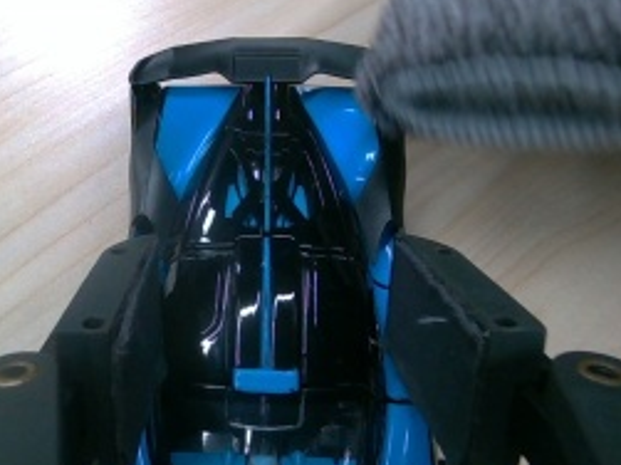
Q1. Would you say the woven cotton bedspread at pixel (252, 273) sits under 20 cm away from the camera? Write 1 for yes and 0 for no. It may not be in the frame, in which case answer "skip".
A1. skip

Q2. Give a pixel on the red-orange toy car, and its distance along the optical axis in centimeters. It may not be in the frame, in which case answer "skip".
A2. skip

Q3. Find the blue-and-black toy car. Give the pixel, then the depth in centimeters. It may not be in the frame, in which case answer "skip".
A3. (263, 258), 9 cm

